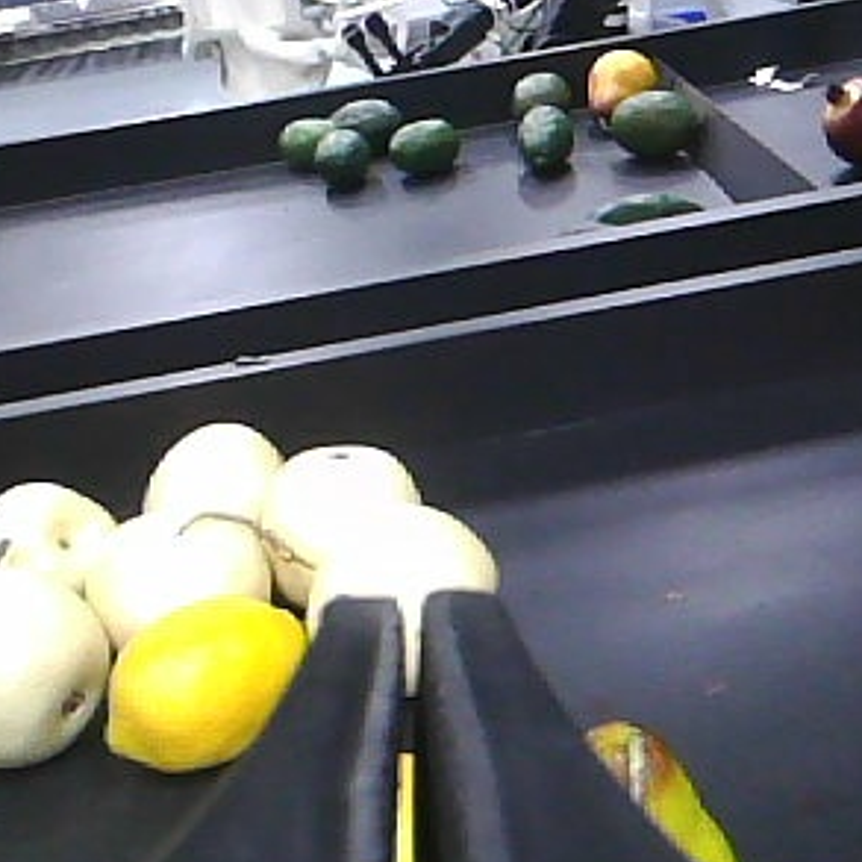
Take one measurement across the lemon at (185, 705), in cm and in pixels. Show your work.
Real size ≈ 7.8 cm
Edge pixels: (154, 770), (240, 596)
Apparent size = √((240 − 154)² + (770 − 596)²) = 194 px
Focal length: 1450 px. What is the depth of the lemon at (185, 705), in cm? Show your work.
Depth = focal length × real size ÷ apparent size = 1450 × 7.8 ÷ 194 = 58.3 cm
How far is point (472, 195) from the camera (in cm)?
138.3
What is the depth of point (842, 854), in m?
0.510
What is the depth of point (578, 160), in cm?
144.6
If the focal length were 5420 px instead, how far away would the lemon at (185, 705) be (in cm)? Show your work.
Depth = focal length × real size ÷ apparent size = 5420 × 7.8 ÷ 194 = 217.9 cm
